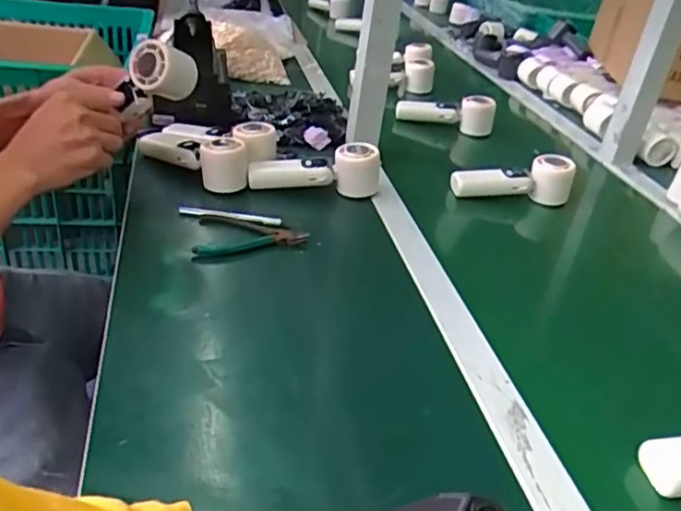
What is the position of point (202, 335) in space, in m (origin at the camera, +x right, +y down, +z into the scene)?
(-0.121, 0.070, 0.541)

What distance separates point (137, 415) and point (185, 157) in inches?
15.35

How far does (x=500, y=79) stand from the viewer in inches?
54.93

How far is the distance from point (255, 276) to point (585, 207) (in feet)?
2.290

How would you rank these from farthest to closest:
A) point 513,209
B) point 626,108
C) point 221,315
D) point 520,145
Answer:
point 520,145, point 626,108, point 513,209, point 221,315

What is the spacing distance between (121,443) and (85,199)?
733 millimetres

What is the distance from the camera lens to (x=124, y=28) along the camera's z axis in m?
1.261

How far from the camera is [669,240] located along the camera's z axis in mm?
871

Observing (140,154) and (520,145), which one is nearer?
(140,154)

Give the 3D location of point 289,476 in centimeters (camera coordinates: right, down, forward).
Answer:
(-3.6, 15.4, 43.1)

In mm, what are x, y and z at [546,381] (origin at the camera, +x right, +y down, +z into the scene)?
(375, 229, 1122)

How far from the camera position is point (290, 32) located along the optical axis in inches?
51.68

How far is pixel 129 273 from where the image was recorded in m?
0.590

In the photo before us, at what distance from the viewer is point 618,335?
3.620 ft

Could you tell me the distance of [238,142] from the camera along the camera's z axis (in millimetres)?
755

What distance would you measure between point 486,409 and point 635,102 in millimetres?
679

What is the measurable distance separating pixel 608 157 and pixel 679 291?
0.249 meters

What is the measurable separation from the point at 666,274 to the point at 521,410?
68.0 centimetres

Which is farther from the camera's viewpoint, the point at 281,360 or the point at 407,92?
the point at 407,92

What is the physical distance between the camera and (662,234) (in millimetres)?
889

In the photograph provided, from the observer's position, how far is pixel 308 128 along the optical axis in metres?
0.906

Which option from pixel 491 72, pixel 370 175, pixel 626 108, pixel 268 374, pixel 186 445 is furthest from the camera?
pixel 491 72
